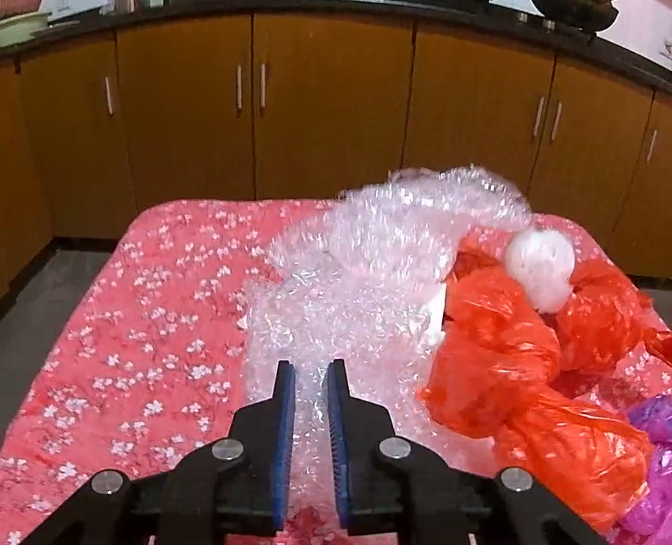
**Question:** is the spot at (202, 357) more distant from the lens than the spot at (156, 43)
**Answer:** no

**Question:** is the spot at (385, 375) more distant from the lens than the spot at (108, 2)
**Answer:** no

**Question:** is the spot at (14, 399) more distant from the lens than the spot at (67, 385)
**Answer:** yes

**Question:** Distance, the spot at (14, 399) to the spot at (67, 385)?
**Answer:** About 80.0 centimetres apart.

